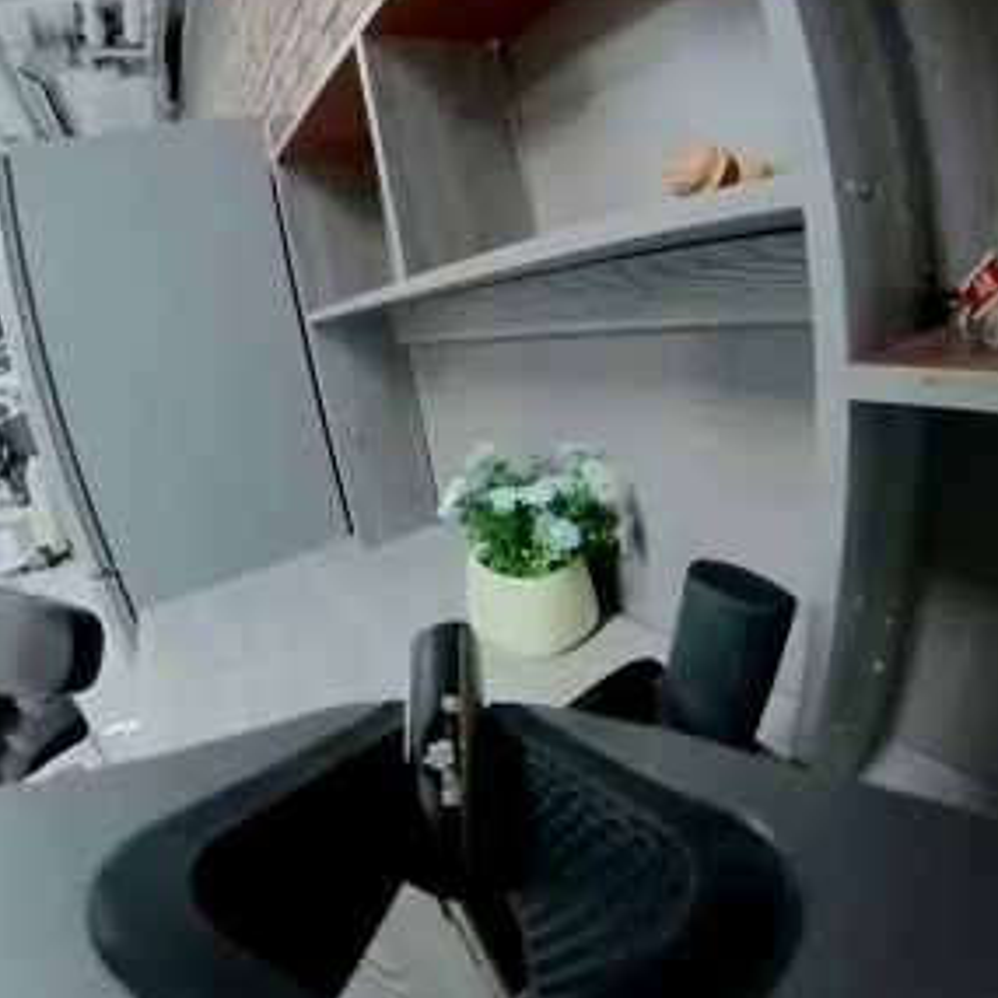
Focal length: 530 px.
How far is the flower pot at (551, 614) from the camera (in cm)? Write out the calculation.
Physical size ≈ 11.6 cm
Opposite edges: (470, 607), (597, 607)
Apparent size = 597 - 470 = 127 px
Depth = focal length · physical size / apparent size = 530 · 11.6 / 127 = 48.4 cm
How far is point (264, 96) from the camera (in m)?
1.096
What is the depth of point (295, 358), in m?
1.052
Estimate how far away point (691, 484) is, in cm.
38.4
